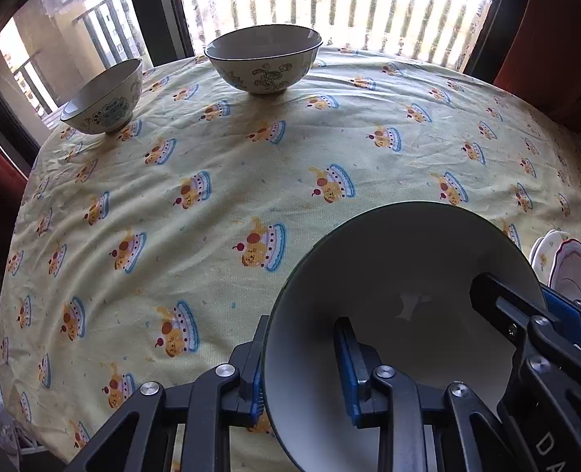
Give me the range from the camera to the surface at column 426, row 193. 7.9 inches
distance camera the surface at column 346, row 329 3.8 inches
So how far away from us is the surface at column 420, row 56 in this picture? 59.0 inches
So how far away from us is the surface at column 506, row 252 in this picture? 3.2 inches
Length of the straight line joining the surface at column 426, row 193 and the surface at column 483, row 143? 6.1 inches
